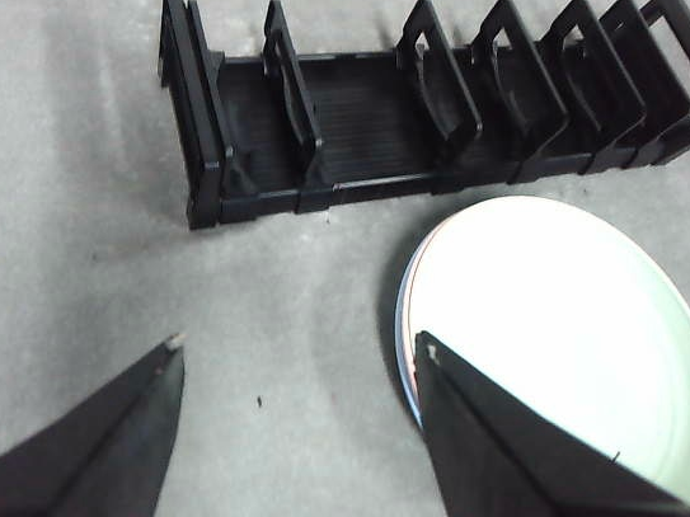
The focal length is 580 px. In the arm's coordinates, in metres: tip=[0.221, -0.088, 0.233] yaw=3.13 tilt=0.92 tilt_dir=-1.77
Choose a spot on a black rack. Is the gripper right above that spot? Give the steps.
Black rack: at (286, 132)
Spot straight below the gripper: (207, 473)
Error right in the image ≈ 0.035 m
Error up in the image ≈ 0.210 m
Image right, in the arm's axes = (cos(yaw), sin(yaw)) = (cos(3.13), sin(3.13)) = (-1.000, 0.012)
Image up, in the arm's axes = (-sin(yaw), cos(yaw)) = (-0.012, -1.000)
Move = error right · image right + error up · image up = 0.035 · (-1.000, 0.012) + 0.210 · (-0.012, -1.000) = (-0.038, -0.210) m
Target = tip + move = (0.221, -0.088) + (-0.038, -0.210) = (0.183, -0.298) m
Length of the move = √((-0.038)² + (-0.210)²) = 0.213 m
Lined up (within 0.02 m)? 0.213 ≥ 0.02, so no
